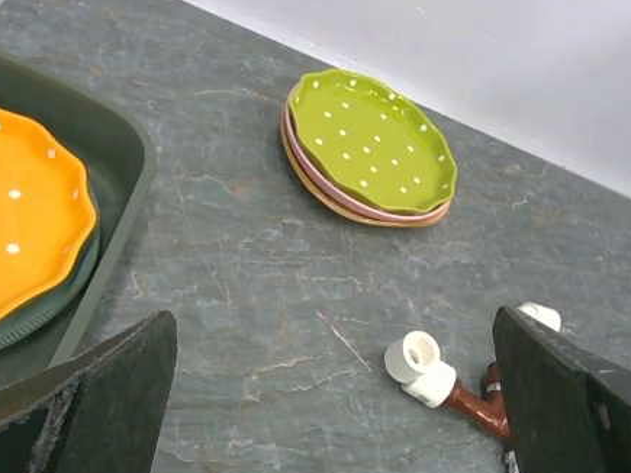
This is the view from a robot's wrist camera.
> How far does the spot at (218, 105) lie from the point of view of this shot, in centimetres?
59.0 cm
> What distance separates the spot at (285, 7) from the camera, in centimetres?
69.8 cm
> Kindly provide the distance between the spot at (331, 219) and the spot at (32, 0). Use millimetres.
364 mm
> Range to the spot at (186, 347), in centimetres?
41.7 cm
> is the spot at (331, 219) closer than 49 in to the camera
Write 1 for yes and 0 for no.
1
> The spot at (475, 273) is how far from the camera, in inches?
23.4 in
